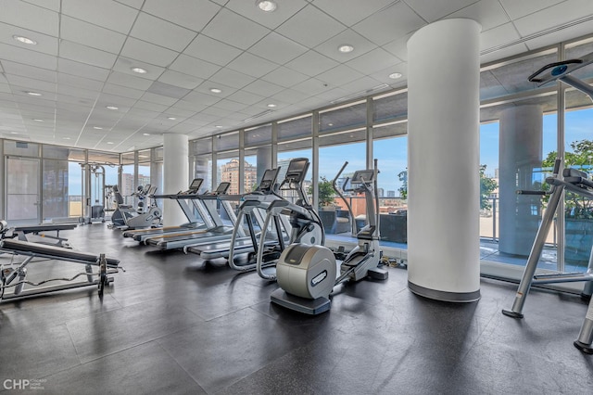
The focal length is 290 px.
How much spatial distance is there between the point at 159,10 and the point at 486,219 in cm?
508

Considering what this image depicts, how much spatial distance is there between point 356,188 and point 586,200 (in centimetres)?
286

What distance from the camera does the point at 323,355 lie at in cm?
223

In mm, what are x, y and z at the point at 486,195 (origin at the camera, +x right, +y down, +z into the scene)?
(2906, -35, 4480)

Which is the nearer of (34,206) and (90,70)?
(90,70)

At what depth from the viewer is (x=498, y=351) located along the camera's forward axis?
2.29m

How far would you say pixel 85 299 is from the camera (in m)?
3.40

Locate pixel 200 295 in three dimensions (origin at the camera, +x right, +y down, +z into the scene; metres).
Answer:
(-1.17, 1.19, 3.58)

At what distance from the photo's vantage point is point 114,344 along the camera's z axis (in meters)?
2.39

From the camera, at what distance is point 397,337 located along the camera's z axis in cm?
252

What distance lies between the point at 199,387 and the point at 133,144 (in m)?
11.3

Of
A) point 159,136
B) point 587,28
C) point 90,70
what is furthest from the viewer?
point 159,136

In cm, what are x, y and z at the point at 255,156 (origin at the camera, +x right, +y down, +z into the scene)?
(-122, -122, 866)

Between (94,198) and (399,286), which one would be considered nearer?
(399,286)

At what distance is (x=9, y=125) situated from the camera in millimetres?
8242

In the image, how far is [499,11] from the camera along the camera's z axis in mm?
3096

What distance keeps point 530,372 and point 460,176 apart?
1.96 meters

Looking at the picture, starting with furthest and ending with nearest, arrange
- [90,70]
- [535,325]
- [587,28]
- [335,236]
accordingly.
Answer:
[335,236], [90,70], [587,28], [535,325]

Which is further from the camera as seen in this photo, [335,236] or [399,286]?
[335,236]

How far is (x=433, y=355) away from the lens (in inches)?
88.0

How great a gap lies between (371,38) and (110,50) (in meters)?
3.40

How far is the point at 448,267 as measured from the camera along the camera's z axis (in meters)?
3.37

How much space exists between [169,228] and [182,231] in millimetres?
603
